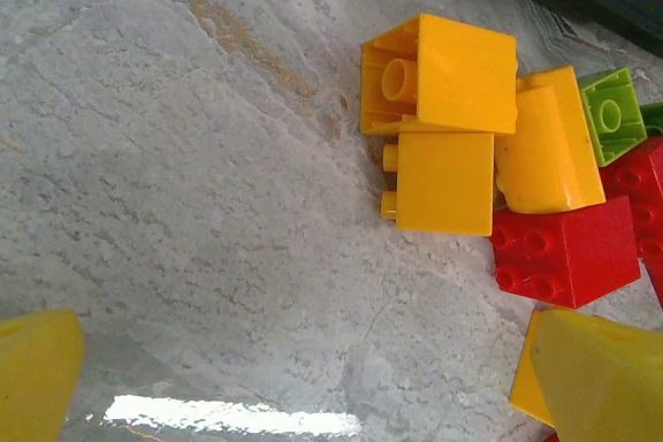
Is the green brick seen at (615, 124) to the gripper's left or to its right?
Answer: right
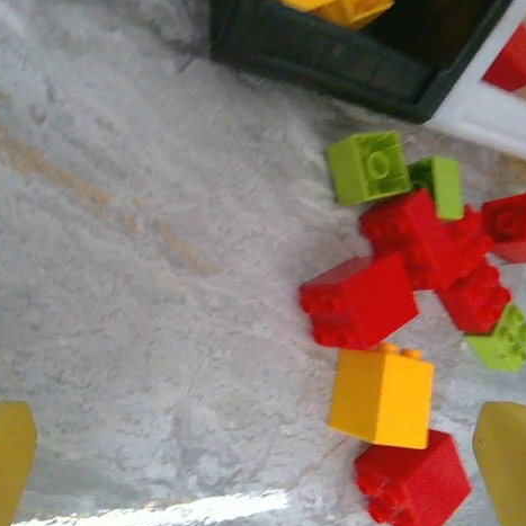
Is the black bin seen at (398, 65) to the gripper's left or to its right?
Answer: right
